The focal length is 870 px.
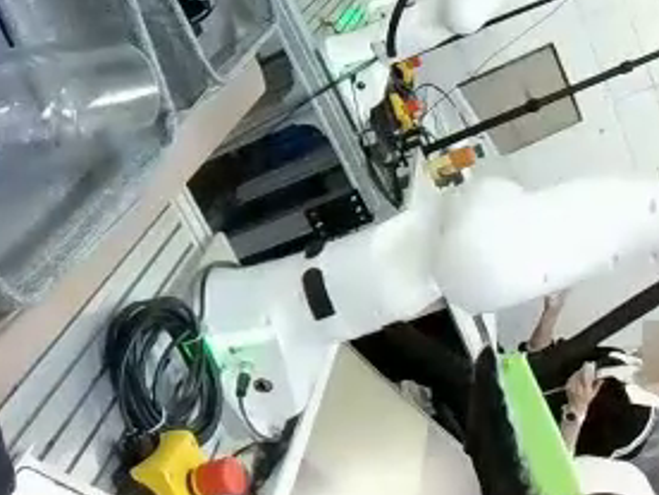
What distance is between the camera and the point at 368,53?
2059 millimetres

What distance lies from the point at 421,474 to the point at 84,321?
23.46 inches

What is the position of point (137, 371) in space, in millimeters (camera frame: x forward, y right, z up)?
(823, -184, -123)

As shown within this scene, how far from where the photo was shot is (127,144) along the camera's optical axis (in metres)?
0.575

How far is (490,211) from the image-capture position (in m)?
0.853

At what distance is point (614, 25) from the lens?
3.219m

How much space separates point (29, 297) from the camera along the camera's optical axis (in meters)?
0.388

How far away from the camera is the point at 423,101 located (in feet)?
8.187

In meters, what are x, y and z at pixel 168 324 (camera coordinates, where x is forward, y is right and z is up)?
(0.897, -0.167, -0.082)

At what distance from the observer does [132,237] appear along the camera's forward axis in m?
0.657

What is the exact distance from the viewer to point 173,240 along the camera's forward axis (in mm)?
1011

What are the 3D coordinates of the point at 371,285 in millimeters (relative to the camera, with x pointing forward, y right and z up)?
(928, 45, -41)

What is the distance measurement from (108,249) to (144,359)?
0.249 metres

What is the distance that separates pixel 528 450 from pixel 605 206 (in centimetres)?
75.6

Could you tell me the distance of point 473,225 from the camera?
0.854 m

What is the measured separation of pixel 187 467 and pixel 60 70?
16.68 inches
